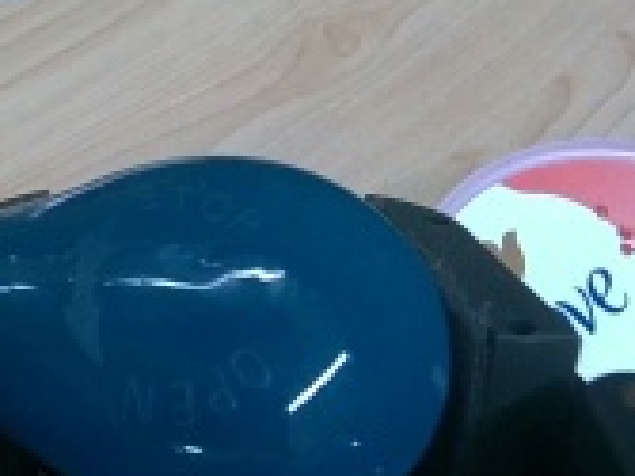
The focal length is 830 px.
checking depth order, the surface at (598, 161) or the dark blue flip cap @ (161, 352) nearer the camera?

The dark blue flip cap @ (161, 352)

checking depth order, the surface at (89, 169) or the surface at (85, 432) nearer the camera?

The surface at (85, 432)

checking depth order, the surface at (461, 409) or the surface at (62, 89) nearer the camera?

The surface at (461, 409)

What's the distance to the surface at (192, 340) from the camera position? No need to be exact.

Approximately 0.07 meters

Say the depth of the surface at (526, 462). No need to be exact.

Approximately 0.08 meters

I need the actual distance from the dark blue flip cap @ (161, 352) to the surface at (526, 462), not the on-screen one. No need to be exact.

Approximately 0.04 meters

